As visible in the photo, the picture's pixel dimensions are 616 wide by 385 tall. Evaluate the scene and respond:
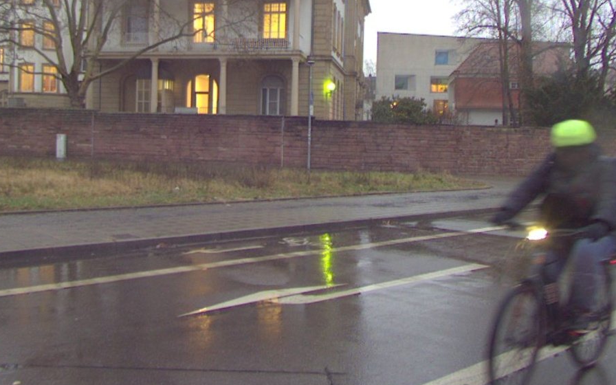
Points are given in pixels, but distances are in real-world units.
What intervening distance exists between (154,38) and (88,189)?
28.9m

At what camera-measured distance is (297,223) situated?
1245cm

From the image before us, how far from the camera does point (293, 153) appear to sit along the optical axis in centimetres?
3085

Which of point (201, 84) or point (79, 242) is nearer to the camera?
point (79, 242)

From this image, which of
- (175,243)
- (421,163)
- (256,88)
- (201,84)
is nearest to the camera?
(175,243)

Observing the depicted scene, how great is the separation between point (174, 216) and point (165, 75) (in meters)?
31.2

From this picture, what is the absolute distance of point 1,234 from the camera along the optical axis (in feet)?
30.3

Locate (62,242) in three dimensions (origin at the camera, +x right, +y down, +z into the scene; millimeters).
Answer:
(-3362, 674, 9083)

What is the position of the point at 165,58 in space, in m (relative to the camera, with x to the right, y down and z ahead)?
(-9.18, -8.28, 42.91)

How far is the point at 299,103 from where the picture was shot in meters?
40.4

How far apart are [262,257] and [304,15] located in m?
35.4

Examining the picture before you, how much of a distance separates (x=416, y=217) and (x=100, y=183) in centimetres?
696

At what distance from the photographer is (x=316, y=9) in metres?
42.5

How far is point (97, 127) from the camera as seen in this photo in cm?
3161

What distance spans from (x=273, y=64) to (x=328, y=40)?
147 inches

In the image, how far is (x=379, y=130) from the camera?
3111 centimetres

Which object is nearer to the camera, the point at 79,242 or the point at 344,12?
the point at 79,242

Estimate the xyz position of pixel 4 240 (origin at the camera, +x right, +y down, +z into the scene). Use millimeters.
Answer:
(-4129, 648, 8912)

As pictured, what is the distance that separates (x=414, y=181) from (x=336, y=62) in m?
24.4

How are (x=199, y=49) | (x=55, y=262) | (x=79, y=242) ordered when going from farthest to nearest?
(x=199, y=49)
(x=79, y=242)
(x=55, y=262)

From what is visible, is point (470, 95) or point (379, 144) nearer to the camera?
point (379, 144)

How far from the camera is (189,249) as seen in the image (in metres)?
9.86

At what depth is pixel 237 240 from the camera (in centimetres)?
1086
